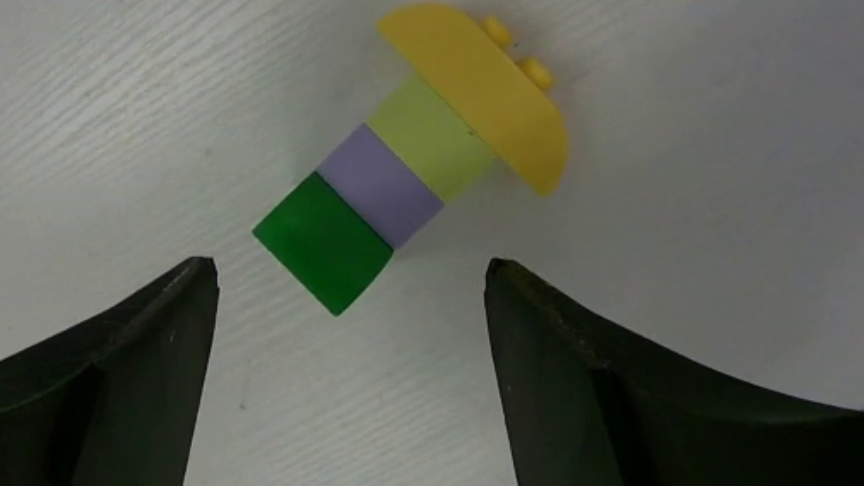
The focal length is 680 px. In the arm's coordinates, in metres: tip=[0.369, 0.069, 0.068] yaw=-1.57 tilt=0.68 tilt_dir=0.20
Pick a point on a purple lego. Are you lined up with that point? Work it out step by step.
Purple lego: at (366, 175)
Spot straight below the gripper: (369, 234)
Offset right in the picture ≈ -0.001 m
Offset up in the picture ≈ 0.016 m
Picture right, in the arm's axes = (cos(yaw), sin(yaw)) = (cos(-1.57), sin(-1.57)) = (0.001, -1.000)
Picture up, in the arm's axes = (-sin(yaw), cos(yaw)) = (1.000, 0.001)
Move = offset right × picture right + offset up × picture up = -0.001 × (0.001, -1.000) + 0.016 × (1.000, 0.001) = (0.016, 0.001) m
New position = tip + move = (0.369, 0.069) + (0.016, 0.001) = (0.385, 0.070) m
Length of the move = √(0.016² + 0.001²) = 0.016 m
Lined up (within 0.02 m)? 0.016 < 0.02, so yes
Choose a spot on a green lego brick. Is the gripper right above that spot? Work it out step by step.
Green lego brick: at (313, 233)
Spot straight below the gripper: (369, 234)
Offset right in the picture ≈ -0.014 m
Offset up in the picture ≈ 0.002 m
Picture right, in the arm's axes = (cos(yaw), sin(yaw)) = (cos(-1.57), sin(-1.57)) = (0.001, -1.000)
Picture up, in the arm's axes = (-sin(yaw), cos(yaw)) = (1.000, 0.001)
Move = offset right × picture right + offset up × picture up = -0.014 × (0.001, -1.000) + 0.002 × (1.000, 0.001) = (0.002, 0.014) m
New position = tip + move = (0.369, 0.069) + (0.002, 0.014) = (0.371, 0.083) m
Length of the move = √(0.002² + 0.014²) = 0.014 m
Lined up (within 0.02 m)? 0.014 < 0.02, so yes
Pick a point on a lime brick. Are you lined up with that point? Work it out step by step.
Lime brick: at (416, 124)
Spot straight below the gripper: (369, 234)
Offset right in the picture ≈ 0.012 m
Offset up in the picture ≈ 0.030 m
Picture right, in the arm's axes = (cos(yaw), sin(yaw)) = (cos(-1.57), sin(-1.57)) = (0.001, -1.000)
Picture up, in the arm's axes = (-sin(yaw), cos(yaw)) = (1.000, 0.001)
Move = offset right × picture right + offset up × picture up = 0.012 × (0.001, -1.000) + 0.030 × (1.000, 0.001) = (0.030, -0.012) m
New position = tip + move = (0.369, 0.069) + (0.030, -0.012) = (0.399, 0.057) m
Length of the move = √(0.030² + (-0.012)²) = 0.032 m
Lined up (within 0.02 m)? 0.032 ≥ 0.02, so no
